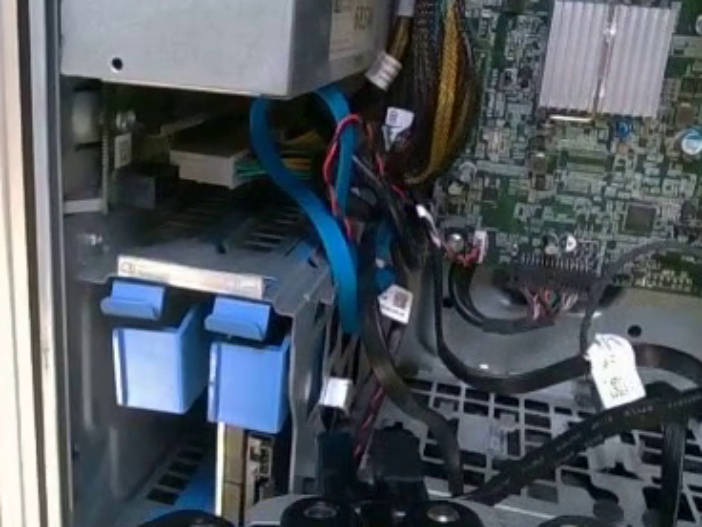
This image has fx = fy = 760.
What is the range offset of the motherboard located at (x=676, y=81) behind the white tag located at (x=611, y=375)?
6.4 centimeters

camera distance: pixel (x=657, y=65) less than pixel (x=546, y=430)?
yep

the depth at pixel (x=123, y=226)?
23.9 centimeters

Estimate the distance between the camera and pixel (x=35, y=361).
21.3 centimeters

